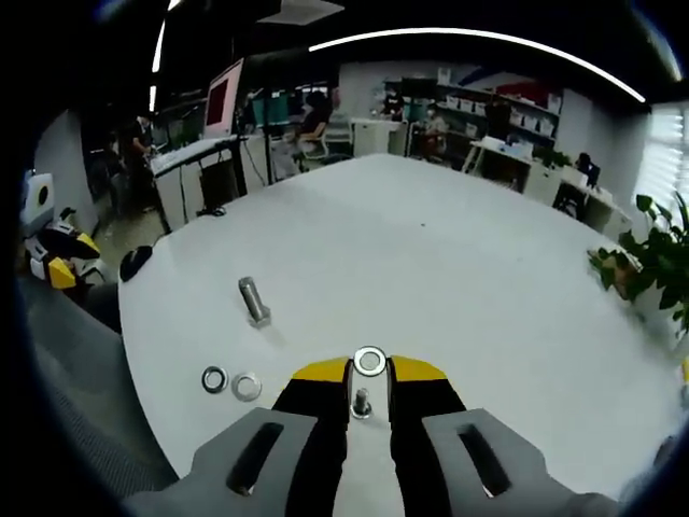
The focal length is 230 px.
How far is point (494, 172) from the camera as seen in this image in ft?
11.973

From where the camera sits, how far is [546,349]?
23.0 centimetres

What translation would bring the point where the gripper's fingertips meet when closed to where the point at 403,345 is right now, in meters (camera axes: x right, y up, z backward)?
(0.039, -0.048, -0.126)

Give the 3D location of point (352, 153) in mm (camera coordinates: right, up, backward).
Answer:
(-136, 1839, -3746)

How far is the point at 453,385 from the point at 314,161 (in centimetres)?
266.2

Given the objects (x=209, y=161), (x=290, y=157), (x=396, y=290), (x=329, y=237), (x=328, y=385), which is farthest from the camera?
(x=290, y=157)

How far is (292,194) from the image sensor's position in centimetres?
60.6

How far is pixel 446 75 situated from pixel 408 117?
7.954 feet

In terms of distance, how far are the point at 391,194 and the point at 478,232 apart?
10.40 inches

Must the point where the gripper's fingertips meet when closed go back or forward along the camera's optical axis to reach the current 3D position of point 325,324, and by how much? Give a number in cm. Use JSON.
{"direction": "forward", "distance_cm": 14.7}

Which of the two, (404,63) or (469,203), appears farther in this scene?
(404,63)

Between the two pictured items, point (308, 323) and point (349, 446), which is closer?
point (349, 446)

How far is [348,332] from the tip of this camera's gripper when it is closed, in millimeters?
146

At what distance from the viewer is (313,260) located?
1.234ft

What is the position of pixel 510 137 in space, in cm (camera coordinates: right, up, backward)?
(343.8, 275.1, -385.2)

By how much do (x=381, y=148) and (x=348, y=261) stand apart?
376.5 cm

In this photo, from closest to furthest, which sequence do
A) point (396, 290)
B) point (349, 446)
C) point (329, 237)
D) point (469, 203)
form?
point (349, 446) < point (396, 290) < point (329, 237) < point (469, 203)

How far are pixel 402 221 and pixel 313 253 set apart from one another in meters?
0.216

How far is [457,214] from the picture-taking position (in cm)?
54.2

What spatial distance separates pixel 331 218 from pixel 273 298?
249 millimetres

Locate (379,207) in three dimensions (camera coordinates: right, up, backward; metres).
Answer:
(0.047, 0.123, -0.548)

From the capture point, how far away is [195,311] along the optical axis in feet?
0.881

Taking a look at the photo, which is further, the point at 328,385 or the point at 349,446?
the point at 349,446

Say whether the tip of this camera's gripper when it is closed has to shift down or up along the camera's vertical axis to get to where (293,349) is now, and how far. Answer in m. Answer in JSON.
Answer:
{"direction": "down", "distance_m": 0.051}

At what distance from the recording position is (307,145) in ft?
7.562

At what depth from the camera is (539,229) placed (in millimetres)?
525

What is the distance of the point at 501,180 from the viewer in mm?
3572
